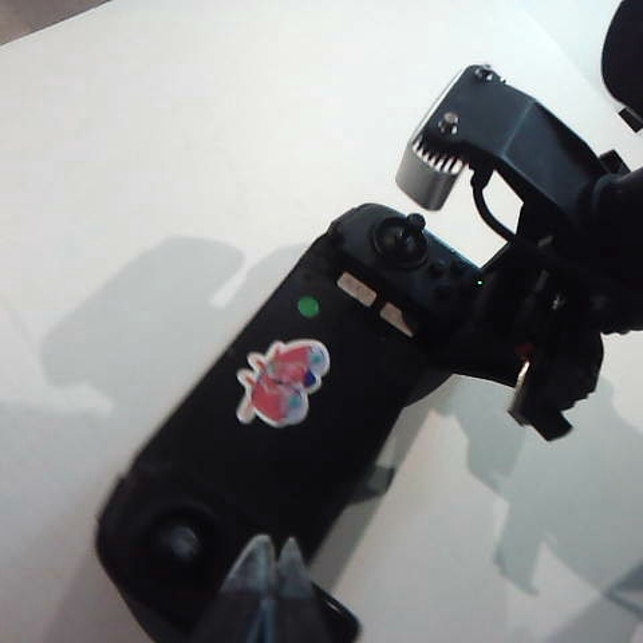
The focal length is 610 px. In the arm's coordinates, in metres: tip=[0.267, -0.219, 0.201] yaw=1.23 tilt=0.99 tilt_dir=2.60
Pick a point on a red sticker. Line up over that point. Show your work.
Red sticker: at (283, 382)
Going straight down, the gripper lands at: (184, 592)
Gap right in the image: about 0.033 m
Gap up in the image: about 0.085 m
Image right, in the arm's axes = (cos(yaw), sin(yaw)) = (cos(1.23), sin(1.23)) = (0.334, 0.942)
Image up, in the arm's axes = (-sin(yaw), cos(yaw)) = (-0.942, 0.334)
Move = gap right * image right + gap up * image up = 0.033 * (0.334, 0.942) + 0.085 * (-0.942, 0.334) = (-0.069, 0.059) m
Goal = tip + move = (0.267, -0.219) + (-0.069, 0.059) = (0.198, -0.160) m
Length of the move = sqrt((-0.069)^2 + 0.059^2) = 0.091 m
Lined up to begin with (within 0.02 m)? 0.091 >= 0.02, so no
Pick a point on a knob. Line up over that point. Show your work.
Knob: at (177, 543)
Going straight down, the gripper lands at: (184, 592)
Gap right in the image: about -0.004 m
Gap up in the image: about 0.015 m
Image right, in the arm's axes = (cos(yaw), sin(yaw)) = (cos(1.23), sin(1.23)) = (0.334, 0.942)
Image up, in the arm's axes = (-sin(yaw), cos(yaw)) = (-0.942, 0.334)
Move = gap right * image right + gap up * image up = -0.004 * (0.334, 0.942) + 0.015 * (-0.942, 0.334) = (-0.015, 0.001) m
Goal = tip + move = (0.267, -0.219) + (-0.015, 0.001) = (0.252, -0.218) m
Length of the move = sqrt((-0.015)^2 + 0.001^2) = 0.015 m
Lined up to begin with (within 0.02 m)? 0.015 < 0.02, so yes
